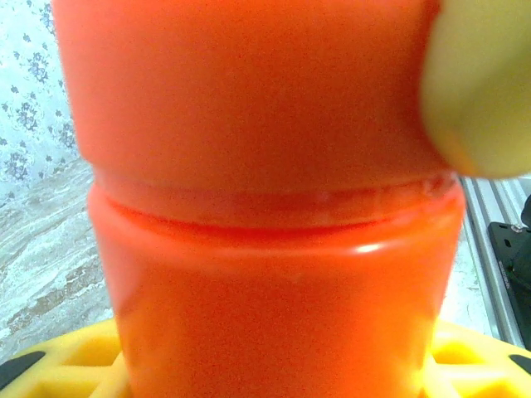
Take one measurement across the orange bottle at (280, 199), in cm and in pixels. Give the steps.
Real span ~ 5.9 cm
Opposite edges: (90, 199), (462, 199)
Span in pixels = 462 - 90 = 372 px
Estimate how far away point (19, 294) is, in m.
0.387
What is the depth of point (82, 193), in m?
0.545
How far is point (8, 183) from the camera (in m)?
0.539
